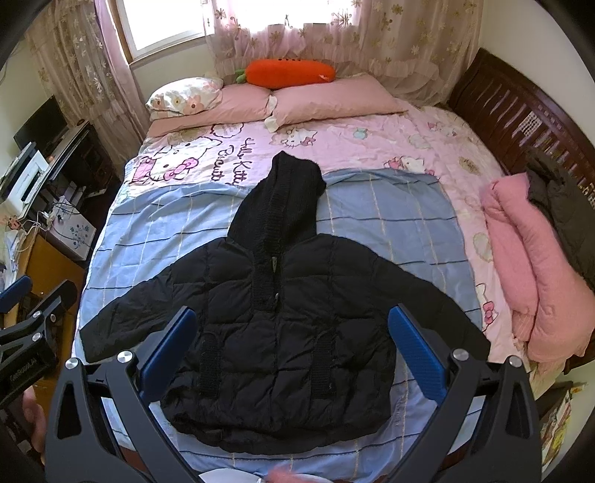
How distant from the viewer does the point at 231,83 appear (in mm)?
1020

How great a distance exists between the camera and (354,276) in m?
0.53

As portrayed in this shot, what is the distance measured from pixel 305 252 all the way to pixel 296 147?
0.48 m

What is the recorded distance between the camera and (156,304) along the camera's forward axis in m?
0.50

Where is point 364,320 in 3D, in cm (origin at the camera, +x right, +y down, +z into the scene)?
(15.6, 17.5, 47.2)

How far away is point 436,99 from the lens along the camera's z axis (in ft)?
3.43

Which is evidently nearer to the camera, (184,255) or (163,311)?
(163,311)

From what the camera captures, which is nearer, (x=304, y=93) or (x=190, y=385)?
(x=190, y=385)

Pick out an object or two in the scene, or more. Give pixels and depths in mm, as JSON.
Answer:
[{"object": "jacket", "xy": [283, 327], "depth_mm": 492}]

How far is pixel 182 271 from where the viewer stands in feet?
1.79

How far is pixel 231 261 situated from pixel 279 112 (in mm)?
699

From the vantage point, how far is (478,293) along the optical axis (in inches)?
19.99

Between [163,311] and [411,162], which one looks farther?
[411,162]

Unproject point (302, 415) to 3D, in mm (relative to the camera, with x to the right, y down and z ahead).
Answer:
(17, 346, 362)

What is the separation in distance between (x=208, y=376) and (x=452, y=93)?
75.22 inches

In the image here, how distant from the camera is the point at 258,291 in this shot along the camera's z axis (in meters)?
0.54

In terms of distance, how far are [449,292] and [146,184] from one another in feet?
3.73

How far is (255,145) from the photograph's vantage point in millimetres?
856
